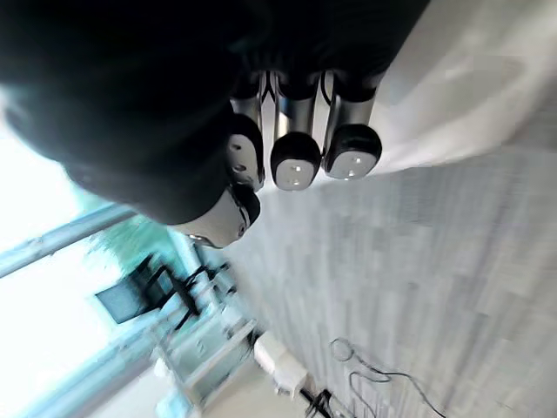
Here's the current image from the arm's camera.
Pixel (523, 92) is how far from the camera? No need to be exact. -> About 0.22 meters
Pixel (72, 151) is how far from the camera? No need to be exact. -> About 0.07 meters
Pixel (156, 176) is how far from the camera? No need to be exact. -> About 0.07 meters
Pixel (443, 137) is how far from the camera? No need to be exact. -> About 0.28 meters
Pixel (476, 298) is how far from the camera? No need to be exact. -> About 0.88 meters
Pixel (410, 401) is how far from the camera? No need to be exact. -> About 1.41 meters
